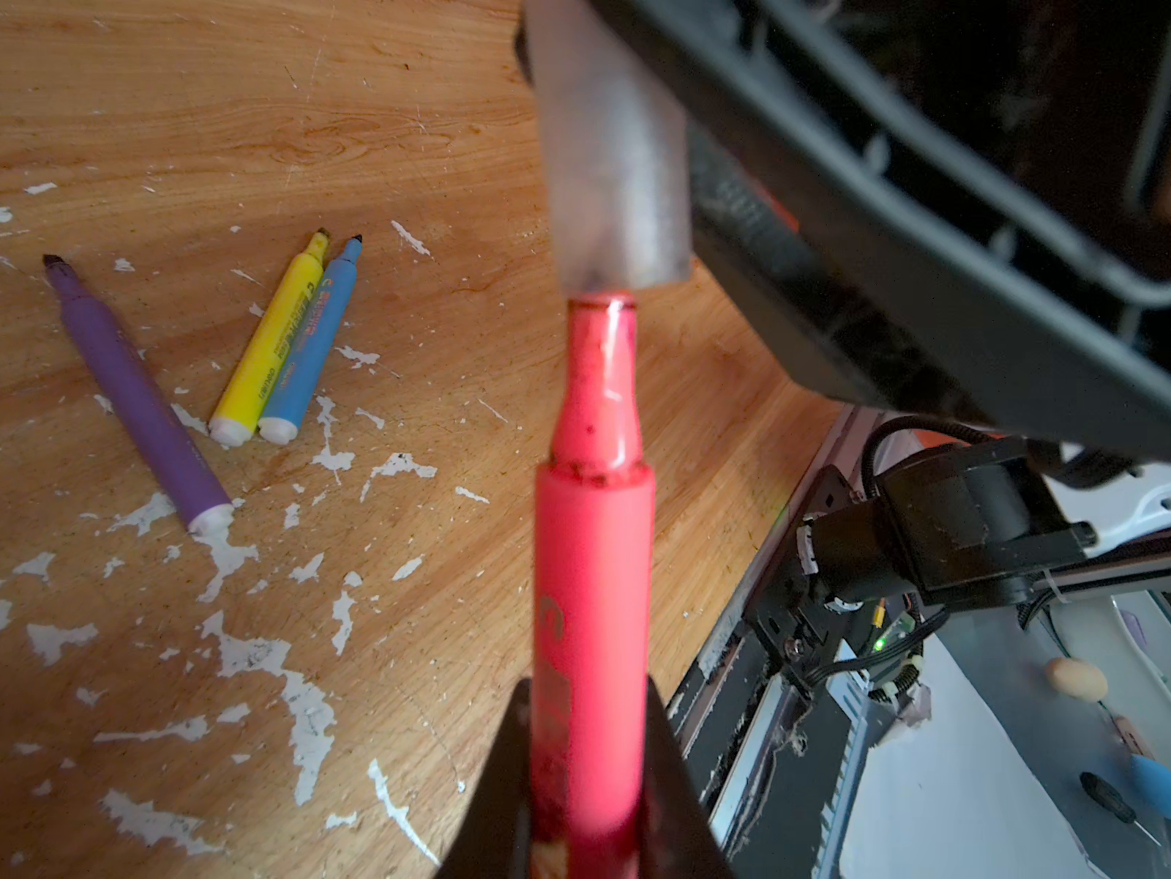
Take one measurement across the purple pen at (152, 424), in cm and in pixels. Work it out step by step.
Actual span ≈ 12.3 cm
Edge pixels: (46, 255), (218, 529)
Span in the image = √((218 - 46)² + (529 - 255)²) = 324 px
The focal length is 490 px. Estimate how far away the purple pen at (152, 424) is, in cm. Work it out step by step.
Distance from the camera = focal length × actual span / span in the image = 490 × 12.3 / 324 = 18.6 cm
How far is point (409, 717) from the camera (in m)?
0.202
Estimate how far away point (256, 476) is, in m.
0.209
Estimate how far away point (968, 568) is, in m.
0.267
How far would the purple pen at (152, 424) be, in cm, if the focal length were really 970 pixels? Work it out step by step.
Distance from the camera = focal length × actual span / span in the image = 970 × 12.3 / 324 = 36.8 cm
